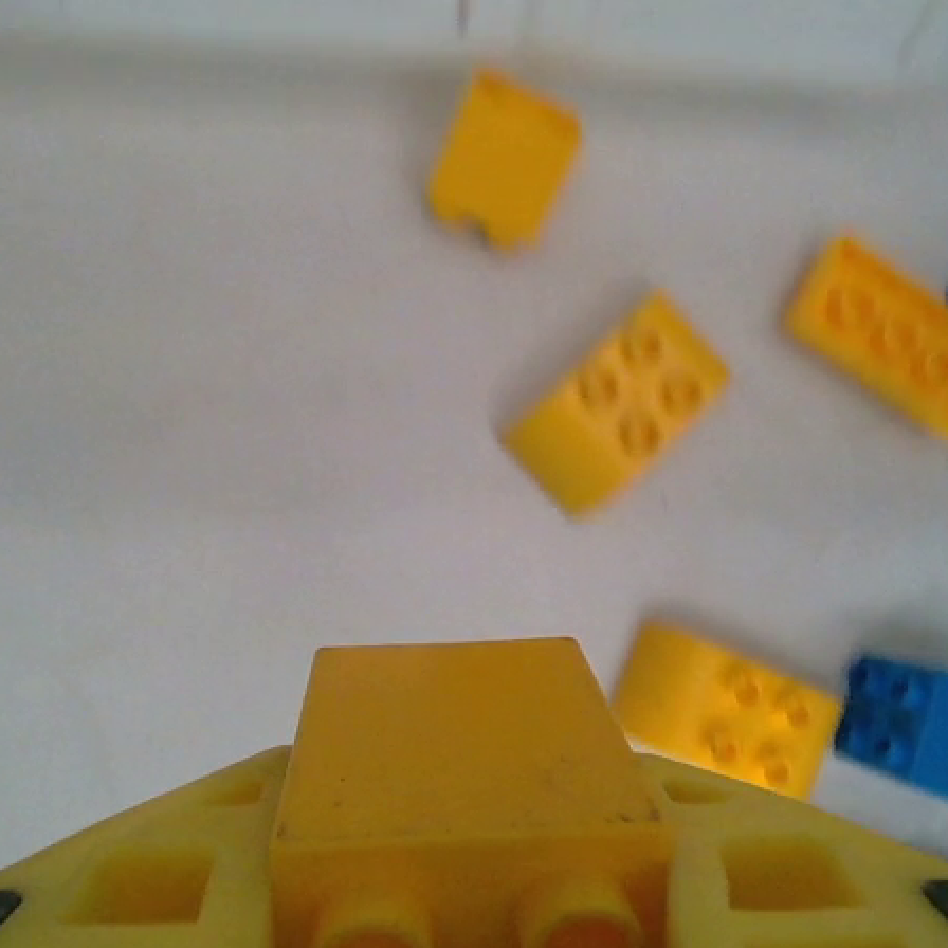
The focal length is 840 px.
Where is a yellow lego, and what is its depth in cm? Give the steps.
Pixel: (900, 337)
Edge pixels: (867, 386), (929, 293)
Size in the image = sqrt((929 - 867)**2 + (386 - 293)**2) = 112 px
Real size ~ 3.4 cm
Distance = focal length * real size / size in the image = 840 * 3.4 / 112 = 25.5 cm
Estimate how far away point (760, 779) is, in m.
0.216
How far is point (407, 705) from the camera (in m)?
0.085
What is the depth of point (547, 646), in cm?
9.7
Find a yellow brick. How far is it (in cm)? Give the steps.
Pixel: (701, 703)
Edge pixels: (624, 673), (826, 750)
Size in the image = sqrt((826 - 624)**2 + (750 - 673)**2) = 216 px
Real size ~ 5.8 cm
Distance = focal length * real size / size in the image = 840 * 5.8 / 216 = 22.6 cm
